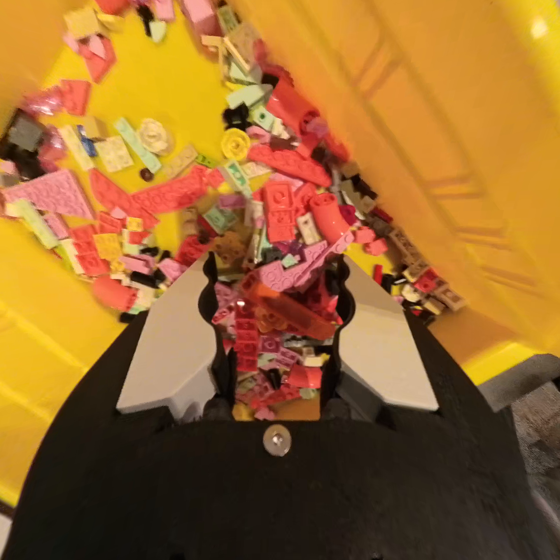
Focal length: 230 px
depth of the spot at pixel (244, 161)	13.7cm.
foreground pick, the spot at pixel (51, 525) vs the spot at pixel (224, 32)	The spot at pixel (51, 525).
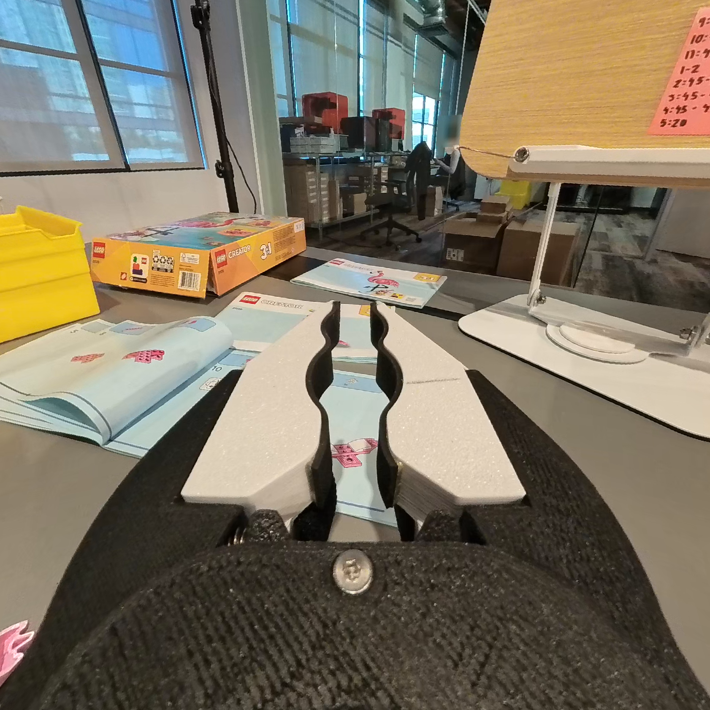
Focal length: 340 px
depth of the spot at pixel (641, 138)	24.6cm.
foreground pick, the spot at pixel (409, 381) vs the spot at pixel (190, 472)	The spot at pixel (190, 472).
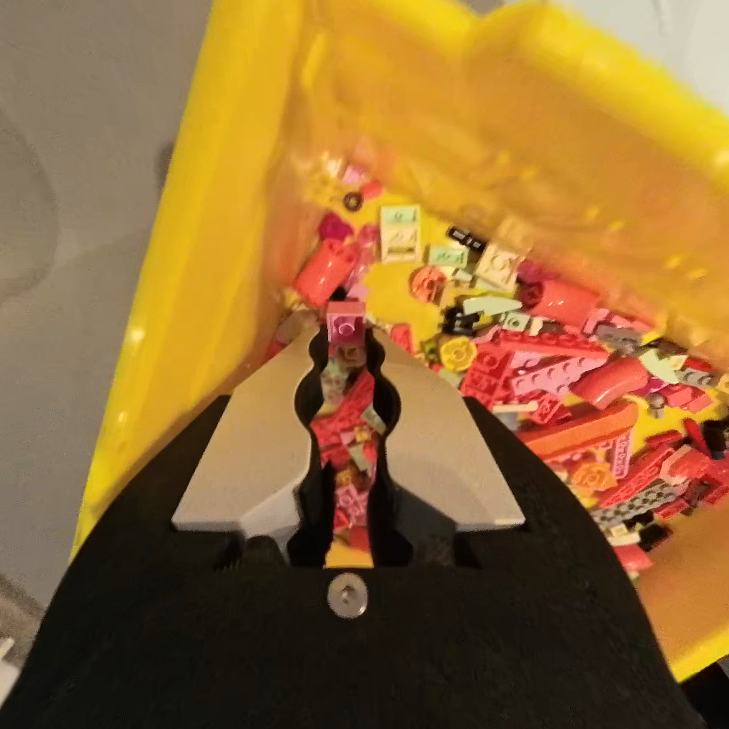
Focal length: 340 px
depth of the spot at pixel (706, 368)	16.6cm.
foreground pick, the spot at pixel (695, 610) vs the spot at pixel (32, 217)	The spot at pixel (32, 217).
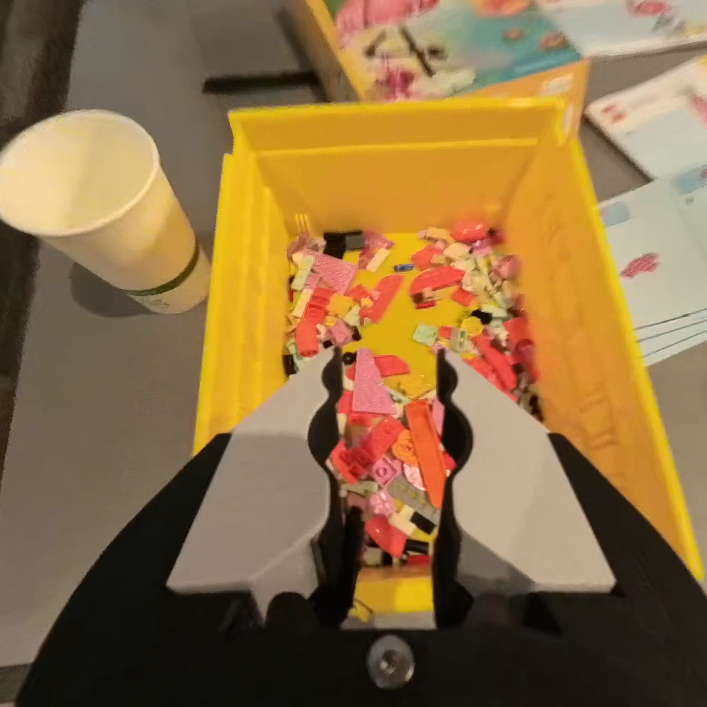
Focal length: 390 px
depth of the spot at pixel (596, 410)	20.2cm.
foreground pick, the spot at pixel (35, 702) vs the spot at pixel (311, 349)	The spot at pixel (35, 702).
